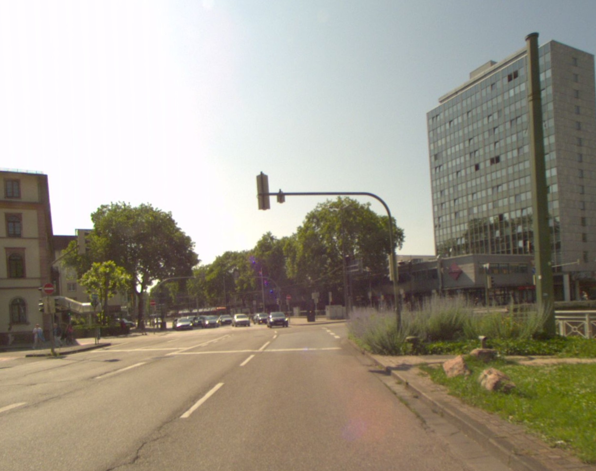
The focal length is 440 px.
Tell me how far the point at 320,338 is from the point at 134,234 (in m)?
52.0

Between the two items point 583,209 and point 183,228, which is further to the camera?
point 583,209

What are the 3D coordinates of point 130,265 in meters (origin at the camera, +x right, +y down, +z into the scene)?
(-23.77, 4.45, 61.23)

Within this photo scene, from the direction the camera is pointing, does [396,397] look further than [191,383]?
No

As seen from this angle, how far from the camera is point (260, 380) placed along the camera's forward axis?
9.83m

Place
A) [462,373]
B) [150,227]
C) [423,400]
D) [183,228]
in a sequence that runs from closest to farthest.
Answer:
[423,400]
[462,373]
[150,227]
[183,228]

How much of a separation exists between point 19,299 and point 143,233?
23.7m

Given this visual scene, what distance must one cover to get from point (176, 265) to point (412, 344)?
62.8 meters

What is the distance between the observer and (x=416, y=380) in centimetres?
852

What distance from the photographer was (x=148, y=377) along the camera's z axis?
10993 mm

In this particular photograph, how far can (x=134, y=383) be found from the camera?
10.2 meters

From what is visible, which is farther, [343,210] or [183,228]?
[343,210]

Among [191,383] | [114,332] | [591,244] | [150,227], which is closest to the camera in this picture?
[191,383]

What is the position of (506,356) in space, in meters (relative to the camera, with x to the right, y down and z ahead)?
(4.99, 2.91, 10.26)

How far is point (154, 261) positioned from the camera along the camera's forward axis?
62.7 meters

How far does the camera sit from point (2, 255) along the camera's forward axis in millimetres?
39141

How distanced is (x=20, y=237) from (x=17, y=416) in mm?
39621

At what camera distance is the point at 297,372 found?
10.7 meters

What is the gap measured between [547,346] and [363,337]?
4906 millimetres

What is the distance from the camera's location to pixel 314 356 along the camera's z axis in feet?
47.2

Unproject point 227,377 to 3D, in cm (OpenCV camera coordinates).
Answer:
(-179, 358, 1056)

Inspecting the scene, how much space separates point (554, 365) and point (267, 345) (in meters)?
12.3

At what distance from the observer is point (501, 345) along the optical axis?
35.7 feet
